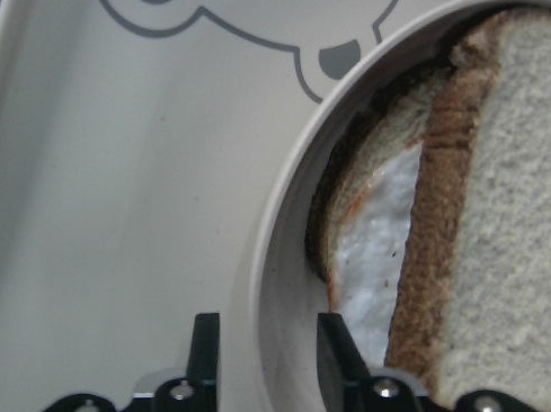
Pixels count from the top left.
how far do the fingers have to go forward to get to the bread at [530, 204]
[inches] Leave out the unit.
1.7
I want to point straight at the bread at [530, 204]. In my camera view, up or down?
up
Side of the bread at [530, 204] with respect to the end effector: left or right?
right
